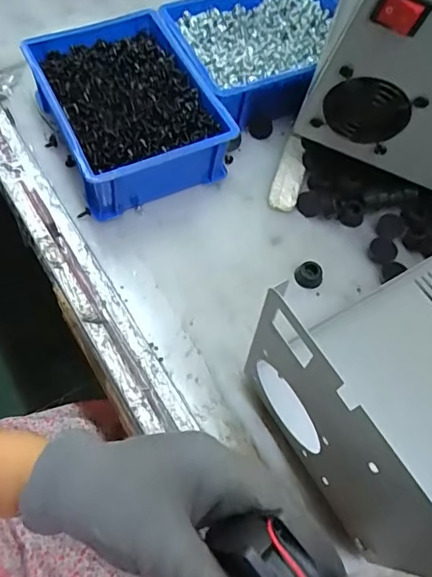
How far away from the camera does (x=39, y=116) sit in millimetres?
505

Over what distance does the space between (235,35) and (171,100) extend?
140 mm

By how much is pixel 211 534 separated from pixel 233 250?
0.893ft

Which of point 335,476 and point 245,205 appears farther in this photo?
point 245,205

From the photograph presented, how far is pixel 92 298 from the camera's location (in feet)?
1.36

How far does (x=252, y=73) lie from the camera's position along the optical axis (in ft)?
1.62

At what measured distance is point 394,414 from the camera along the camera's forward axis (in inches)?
14.94

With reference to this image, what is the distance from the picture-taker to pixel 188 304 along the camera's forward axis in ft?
1.40

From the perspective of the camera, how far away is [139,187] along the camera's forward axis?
17.40 inches

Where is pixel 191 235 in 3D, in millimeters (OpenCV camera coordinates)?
(-24, -50, 458)

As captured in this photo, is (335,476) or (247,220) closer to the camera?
(335,476)

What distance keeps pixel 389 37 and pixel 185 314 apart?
0.25 meters

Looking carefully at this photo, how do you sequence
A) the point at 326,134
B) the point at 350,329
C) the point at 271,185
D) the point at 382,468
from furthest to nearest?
the point at 271,185, the point at 326,134, the point at 350,329, the point at 382,468

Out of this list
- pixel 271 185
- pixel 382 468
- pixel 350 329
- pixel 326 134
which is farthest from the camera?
pixel 271 185

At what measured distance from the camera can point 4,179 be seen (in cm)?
46.6

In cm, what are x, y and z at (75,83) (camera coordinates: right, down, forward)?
(-13.4, -19.5, 45.6)

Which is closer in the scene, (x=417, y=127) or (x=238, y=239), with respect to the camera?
(x=417, y=127)

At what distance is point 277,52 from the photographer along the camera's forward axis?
0.53m

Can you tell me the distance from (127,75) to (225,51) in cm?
11.7

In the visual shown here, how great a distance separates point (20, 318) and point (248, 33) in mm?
1137

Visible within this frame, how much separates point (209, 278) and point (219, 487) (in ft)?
0.78

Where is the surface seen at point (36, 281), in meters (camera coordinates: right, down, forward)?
(-0.524, -0.020, 1.385)

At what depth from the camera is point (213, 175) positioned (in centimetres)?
47.9
